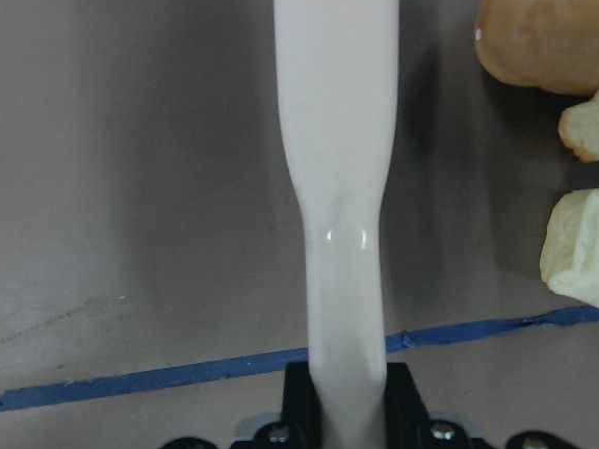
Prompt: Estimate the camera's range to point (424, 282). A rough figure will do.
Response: Around 25 centimeters.

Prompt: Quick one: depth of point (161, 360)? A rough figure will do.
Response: Somewhere near 24 centimeters.

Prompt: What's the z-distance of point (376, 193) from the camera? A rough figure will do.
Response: 15 centimeters, roughly.

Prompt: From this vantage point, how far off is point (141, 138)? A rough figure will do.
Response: Point (141, 138) sits about 23 centimeters away.

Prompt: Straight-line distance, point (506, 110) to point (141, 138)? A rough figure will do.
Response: It's about 18 centimeters.

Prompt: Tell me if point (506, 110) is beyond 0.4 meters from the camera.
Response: no

